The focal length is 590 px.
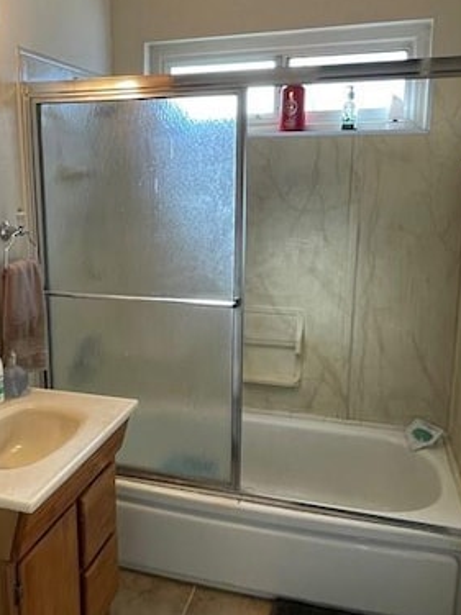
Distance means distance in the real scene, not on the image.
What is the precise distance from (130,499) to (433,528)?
110 cm

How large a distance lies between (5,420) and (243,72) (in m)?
1.40

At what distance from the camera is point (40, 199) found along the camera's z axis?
2222mm

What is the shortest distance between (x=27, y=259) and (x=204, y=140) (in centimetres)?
79

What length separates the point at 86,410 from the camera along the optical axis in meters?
1.85

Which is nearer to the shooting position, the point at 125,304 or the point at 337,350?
the point at 125,304

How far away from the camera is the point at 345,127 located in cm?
275

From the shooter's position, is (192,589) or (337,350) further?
(337,350)

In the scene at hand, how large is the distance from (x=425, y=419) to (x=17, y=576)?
2084 millimetres

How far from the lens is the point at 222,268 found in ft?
7.32

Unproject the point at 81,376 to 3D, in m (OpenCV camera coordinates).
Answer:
(-0.66, 0.30, 2.50)

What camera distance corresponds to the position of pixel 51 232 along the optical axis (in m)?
2.29

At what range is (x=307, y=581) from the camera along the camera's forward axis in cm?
221

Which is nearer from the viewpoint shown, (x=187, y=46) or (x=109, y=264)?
(x=109, y=264)

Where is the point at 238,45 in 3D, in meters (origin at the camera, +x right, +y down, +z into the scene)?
(0.02, -1.24, 2.76)

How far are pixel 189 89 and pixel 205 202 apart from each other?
408 mm

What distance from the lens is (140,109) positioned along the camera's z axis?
2172mm

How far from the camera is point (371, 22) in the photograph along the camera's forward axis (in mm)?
2550

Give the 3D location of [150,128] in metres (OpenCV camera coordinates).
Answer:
(-0.32, -0.68, 2.19)

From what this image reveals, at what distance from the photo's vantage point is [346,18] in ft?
8.40

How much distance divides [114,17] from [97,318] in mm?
1468
